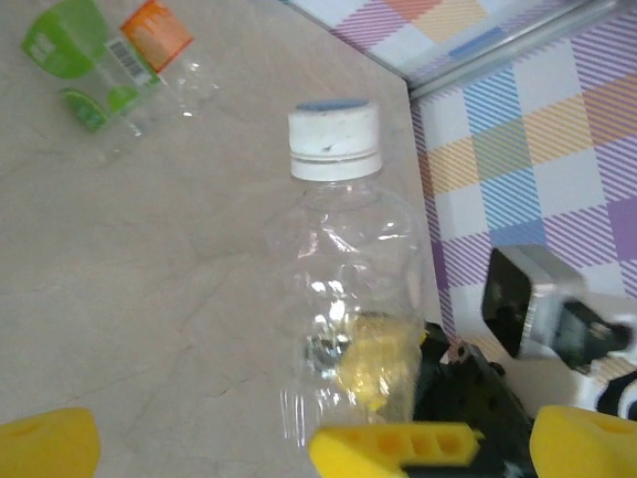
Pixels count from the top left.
Q: What's the move from fingertips to the orange-labelled bottle at (x=155, y=33), per gripper axis?
A: 12.2 cm left, 8.9 cm up, 31.7 cm forward
Q: What's the move from fingertips to the green-labelled bottle at (x=68, y=55), per gripper axis?
A: 16.4 cm left, 7.3 cm up, 25.7 cm forward
